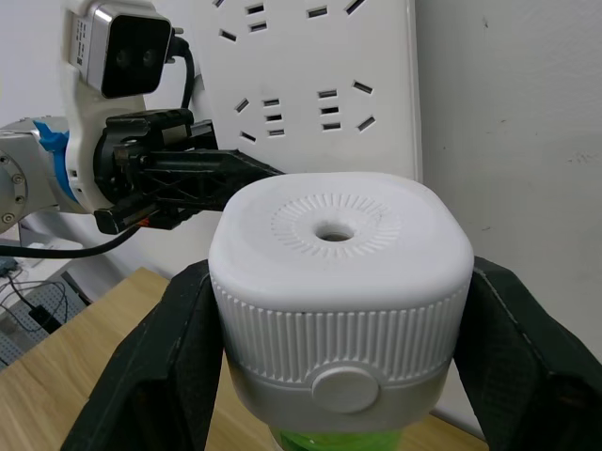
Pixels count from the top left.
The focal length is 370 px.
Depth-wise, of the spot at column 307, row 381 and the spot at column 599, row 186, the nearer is the spot at column 307, row 381.
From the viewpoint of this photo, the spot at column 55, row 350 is 497 mm away.
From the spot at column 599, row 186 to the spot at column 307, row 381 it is 162 mm.
